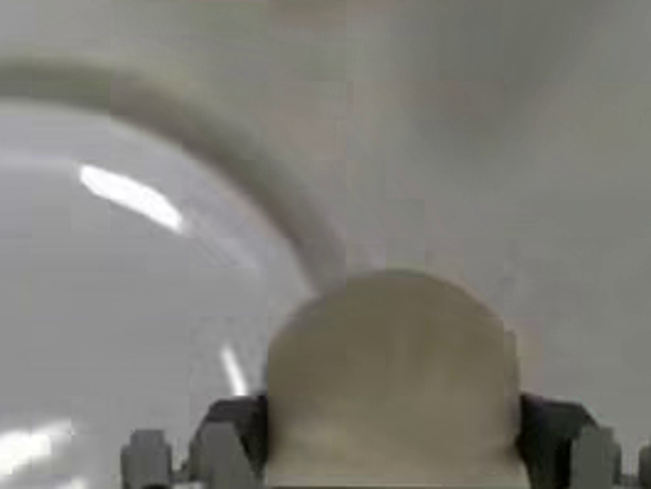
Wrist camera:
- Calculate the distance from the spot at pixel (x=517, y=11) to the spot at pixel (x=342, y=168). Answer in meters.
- 0.130 m
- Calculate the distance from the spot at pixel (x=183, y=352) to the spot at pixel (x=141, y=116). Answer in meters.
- 0.116 m
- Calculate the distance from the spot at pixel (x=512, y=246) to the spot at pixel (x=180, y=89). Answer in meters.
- 0.190 m
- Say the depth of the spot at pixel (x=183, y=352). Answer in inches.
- 15.5 in
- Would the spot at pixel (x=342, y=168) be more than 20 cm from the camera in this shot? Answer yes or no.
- Yes
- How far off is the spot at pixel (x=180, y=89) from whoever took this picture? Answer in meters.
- 0.398 m
